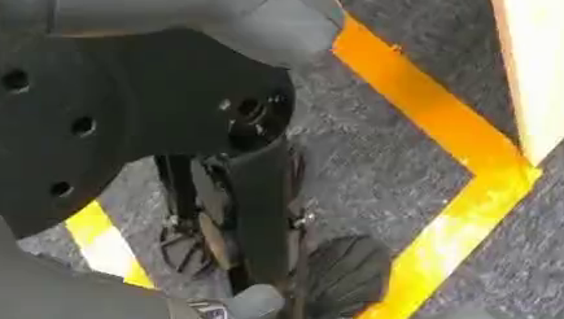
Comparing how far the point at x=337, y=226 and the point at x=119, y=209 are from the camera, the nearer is the point at x=337, y=226.
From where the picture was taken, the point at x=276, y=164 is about 40.1cm away.
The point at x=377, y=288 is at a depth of 61.8cm.
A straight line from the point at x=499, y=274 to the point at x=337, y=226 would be 20.3cm long.
